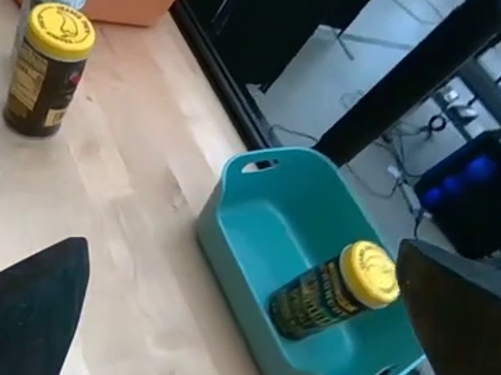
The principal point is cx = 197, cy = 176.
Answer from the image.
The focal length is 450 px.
Query: Output the position of the yellow-lidded spice jar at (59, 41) relative to the camera: x, y, z in centimetres, axes x right, y down, z forward.
Result: (-9.9, -9.5, 31.7)
